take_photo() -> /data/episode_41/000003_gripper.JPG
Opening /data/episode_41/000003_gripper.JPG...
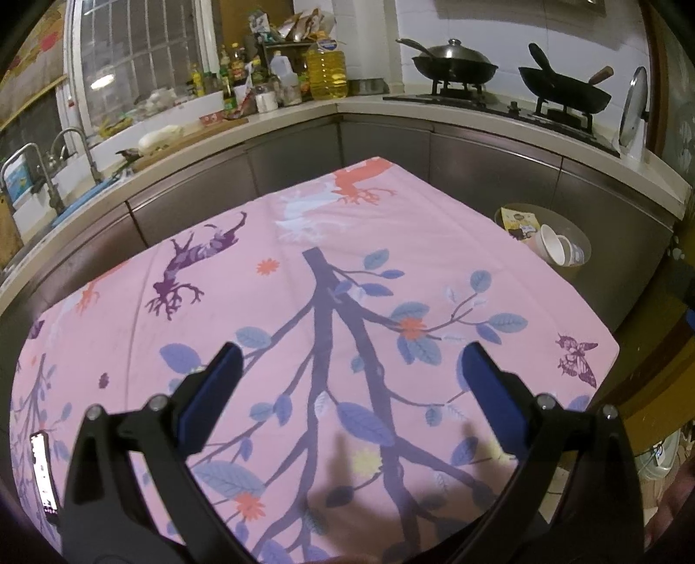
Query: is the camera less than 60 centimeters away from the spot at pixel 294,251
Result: Yes.
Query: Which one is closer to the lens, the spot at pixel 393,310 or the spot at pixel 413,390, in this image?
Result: spot at pixel 413,390
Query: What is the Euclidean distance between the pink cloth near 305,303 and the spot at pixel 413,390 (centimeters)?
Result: 14.8
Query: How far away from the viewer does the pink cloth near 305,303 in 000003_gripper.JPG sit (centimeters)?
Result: 29.2
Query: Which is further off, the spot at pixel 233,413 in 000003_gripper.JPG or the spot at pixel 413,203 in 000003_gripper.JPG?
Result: spot at pixel 413,203 in 000003_gripper.JPG
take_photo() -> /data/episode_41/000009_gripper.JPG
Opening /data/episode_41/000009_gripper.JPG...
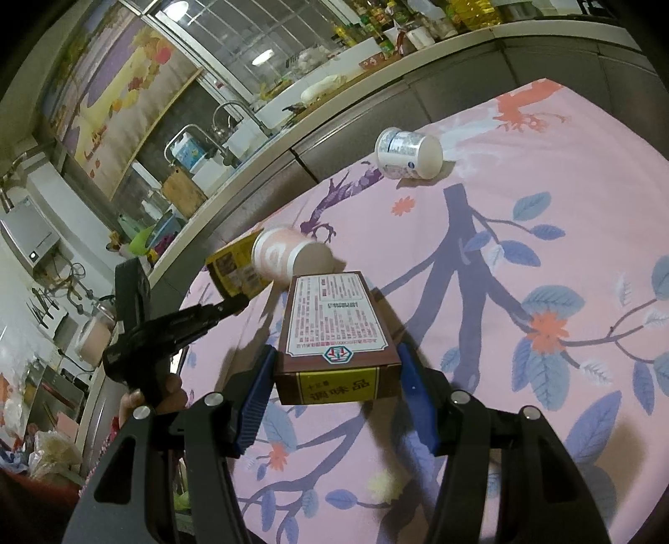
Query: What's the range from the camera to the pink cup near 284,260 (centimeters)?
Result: 22.9
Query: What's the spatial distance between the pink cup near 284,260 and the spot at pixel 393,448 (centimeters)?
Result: 17.7
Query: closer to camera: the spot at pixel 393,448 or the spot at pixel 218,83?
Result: spot at pixel 393,448
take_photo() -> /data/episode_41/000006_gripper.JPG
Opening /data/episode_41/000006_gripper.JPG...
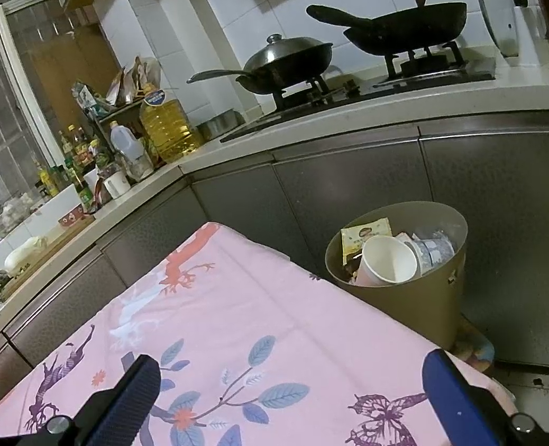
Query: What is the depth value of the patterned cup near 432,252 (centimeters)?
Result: 35.7
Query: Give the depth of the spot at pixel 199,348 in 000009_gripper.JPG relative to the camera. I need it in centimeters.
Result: 41.9
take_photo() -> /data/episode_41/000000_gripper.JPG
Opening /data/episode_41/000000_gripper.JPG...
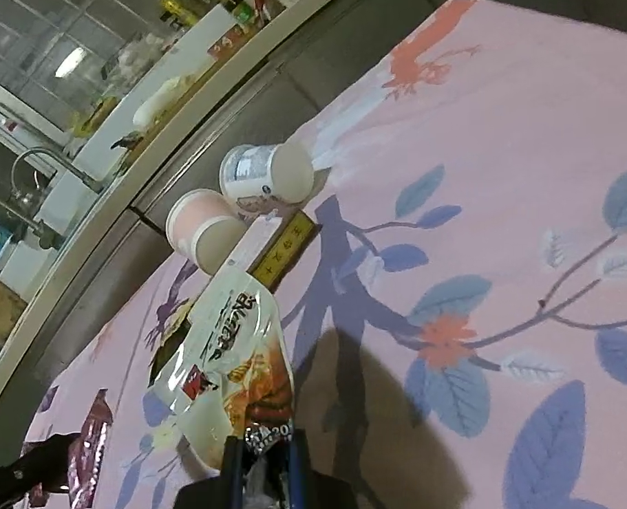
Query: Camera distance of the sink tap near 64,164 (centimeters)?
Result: 103.0
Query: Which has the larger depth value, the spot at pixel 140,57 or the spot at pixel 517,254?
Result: spot at pixel 140,57
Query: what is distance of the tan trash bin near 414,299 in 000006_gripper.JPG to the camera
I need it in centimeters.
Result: 35.4
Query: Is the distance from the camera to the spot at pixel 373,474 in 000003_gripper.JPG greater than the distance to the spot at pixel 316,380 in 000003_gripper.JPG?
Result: No.
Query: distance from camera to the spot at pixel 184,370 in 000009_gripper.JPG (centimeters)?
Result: 42.2
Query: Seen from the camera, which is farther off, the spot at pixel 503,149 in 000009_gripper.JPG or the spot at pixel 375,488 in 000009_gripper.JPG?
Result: spot at pixel 503,149 in 000009_gripper.JPG
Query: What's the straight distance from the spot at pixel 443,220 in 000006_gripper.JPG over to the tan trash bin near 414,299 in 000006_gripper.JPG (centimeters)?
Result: 16.4
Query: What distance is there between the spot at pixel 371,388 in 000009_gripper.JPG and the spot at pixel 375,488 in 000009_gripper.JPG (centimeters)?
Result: 8.7
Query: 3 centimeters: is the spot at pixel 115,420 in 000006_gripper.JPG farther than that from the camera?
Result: Yes.
